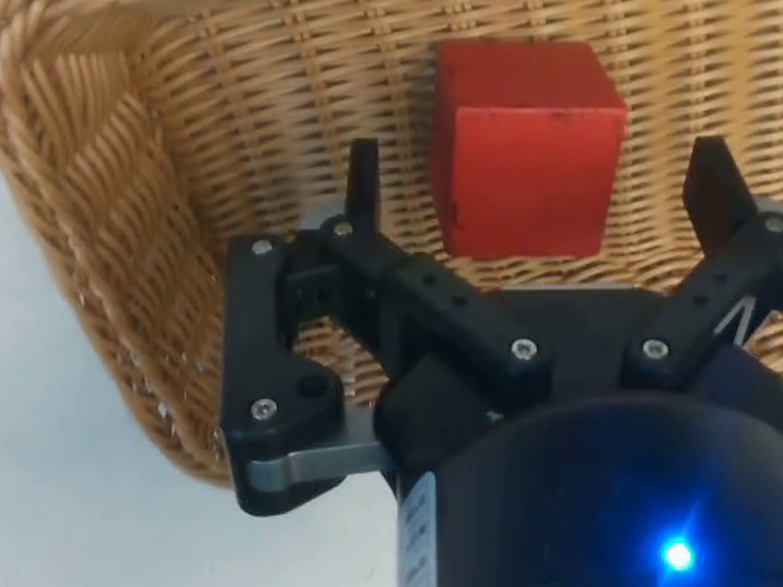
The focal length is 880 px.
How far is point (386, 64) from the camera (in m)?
0.289
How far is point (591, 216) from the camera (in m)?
0.267
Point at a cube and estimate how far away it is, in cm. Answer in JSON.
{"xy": [524, 144], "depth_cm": 25.1}
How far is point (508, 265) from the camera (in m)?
0.343
